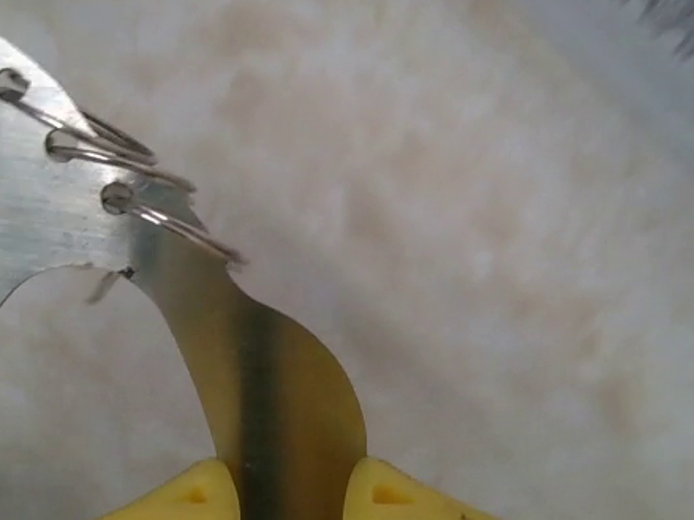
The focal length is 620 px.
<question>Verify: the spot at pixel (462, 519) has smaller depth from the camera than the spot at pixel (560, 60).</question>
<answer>yes</answer>
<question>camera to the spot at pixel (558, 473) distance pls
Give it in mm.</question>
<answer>303 mm</answer>
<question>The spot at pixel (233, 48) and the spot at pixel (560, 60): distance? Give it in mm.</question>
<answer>254 mm</answer>
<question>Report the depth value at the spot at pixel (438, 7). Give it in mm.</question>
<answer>429 mm</answer>
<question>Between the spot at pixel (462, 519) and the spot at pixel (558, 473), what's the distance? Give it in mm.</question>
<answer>254 mm</answer>
